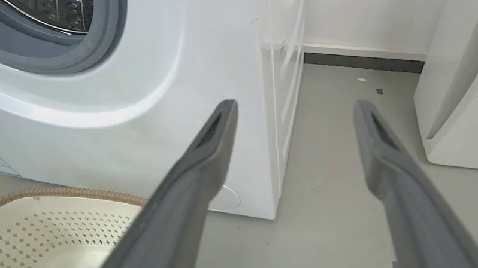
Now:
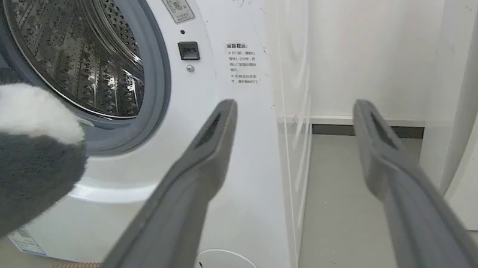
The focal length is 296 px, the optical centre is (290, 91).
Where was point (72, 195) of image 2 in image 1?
[37, 119]
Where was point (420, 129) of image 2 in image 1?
[420, 63]
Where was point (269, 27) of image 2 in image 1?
out of view
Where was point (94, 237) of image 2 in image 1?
[66, 161]
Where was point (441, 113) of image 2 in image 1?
[446, 48]
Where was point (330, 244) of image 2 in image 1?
[315, 174]
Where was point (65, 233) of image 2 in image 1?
[35, 156]
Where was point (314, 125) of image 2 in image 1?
[306, 54]
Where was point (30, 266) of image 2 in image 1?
[7, 186]
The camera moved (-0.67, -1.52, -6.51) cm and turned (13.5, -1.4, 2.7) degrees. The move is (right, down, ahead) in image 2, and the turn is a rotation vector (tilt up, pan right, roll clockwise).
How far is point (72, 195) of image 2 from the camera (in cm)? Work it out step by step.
Same point in image 1: (37, 119)
Lens distortion: too large to triangulate
Estimated depth ≈ 47.6 cm
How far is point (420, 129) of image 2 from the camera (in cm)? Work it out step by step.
Same point in image 1: (420, 63)
Lens distortion: small
Without the rotation = (420, 63) rotated by (-13.5, 1.4, -2.7) degrees = (429, 127)
Shift in x = 429 − 420 = 9 px, too small to triangulate
Estimated depth ≈ 91.7 cm
